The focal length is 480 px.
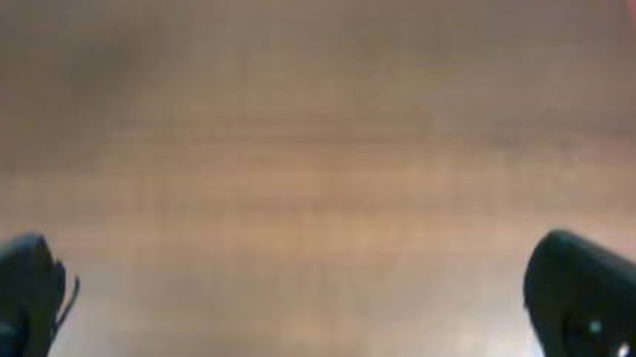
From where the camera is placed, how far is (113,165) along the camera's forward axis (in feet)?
1.758

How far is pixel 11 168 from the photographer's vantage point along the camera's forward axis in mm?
547

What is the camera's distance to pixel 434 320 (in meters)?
0.456

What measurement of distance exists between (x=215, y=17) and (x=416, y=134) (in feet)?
0.937

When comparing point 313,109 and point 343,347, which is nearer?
point 343,347

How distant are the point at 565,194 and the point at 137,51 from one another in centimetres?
50.4

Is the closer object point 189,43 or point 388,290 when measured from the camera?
point 388,290

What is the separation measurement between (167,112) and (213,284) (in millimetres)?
209

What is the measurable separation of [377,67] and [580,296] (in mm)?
482

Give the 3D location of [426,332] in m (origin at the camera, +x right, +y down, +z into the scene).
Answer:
(0.100, 0.143, 0.453)

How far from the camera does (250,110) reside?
21.40 inches

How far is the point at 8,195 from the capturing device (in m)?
0.536

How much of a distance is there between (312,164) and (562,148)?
0.253m

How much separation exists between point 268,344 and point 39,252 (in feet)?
1.304

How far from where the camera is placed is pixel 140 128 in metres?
0.549

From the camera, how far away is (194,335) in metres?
0.469

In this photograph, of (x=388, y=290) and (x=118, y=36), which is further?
(x=118, y=36)

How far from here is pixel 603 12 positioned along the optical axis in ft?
1.784

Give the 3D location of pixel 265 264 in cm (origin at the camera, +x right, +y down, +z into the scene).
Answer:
(-5.3, 8.6, 48.6)

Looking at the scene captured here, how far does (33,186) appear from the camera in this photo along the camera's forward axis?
53.6 cm

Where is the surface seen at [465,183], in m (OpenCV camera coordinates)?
(0.148, 0.005, 0.495)
